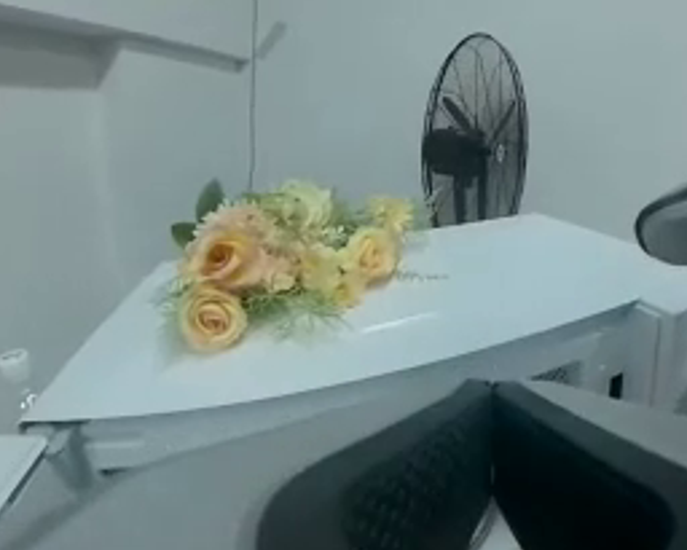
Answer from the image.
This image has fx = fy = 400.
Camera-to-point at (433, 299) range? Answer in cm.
27 centimetres
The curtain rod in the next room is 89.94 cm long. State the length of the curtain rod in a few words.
89.94 cm
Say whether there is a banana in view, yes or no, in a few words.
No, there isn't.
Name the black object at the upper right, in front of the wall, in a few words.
An electric fan
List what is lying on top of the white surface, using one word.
Flowers
